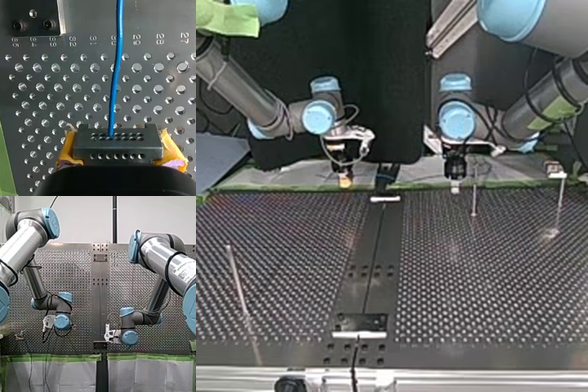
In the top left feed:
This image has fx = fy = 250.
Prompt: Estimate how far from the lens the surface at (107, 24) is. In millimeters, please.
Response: 219mm

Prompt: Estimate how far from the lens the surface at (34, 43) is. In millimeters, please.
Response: 244mm

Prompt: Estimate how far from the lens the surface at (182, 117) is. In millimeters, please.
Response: 226mm

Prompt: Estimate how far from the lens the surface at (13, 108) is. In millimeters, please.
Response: 275mm

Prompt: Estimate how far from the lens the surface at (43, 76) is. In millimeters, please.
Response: 253mm

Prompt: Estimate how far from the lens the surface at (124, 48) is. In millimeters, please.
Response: 222mm

